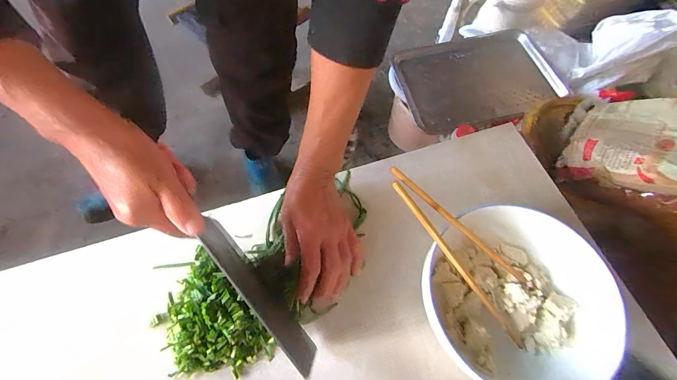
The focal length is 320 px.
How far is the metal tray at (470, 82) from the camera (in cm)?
79.6
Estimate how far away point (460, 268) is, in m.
0.33
